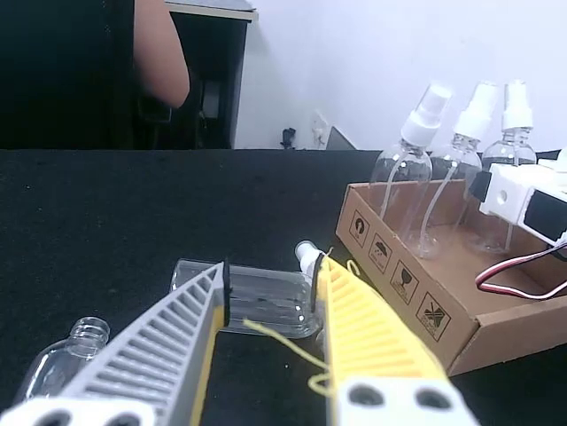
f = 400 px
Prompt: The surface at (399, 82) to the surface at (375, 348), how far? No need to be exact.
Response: 109 centimetres

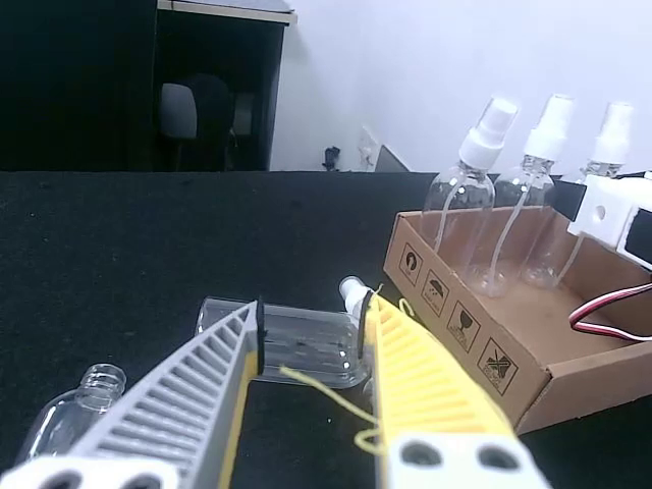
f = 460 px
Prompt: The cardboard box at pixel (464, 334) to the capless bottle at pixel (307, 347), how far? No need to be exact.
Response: 10 centimetres

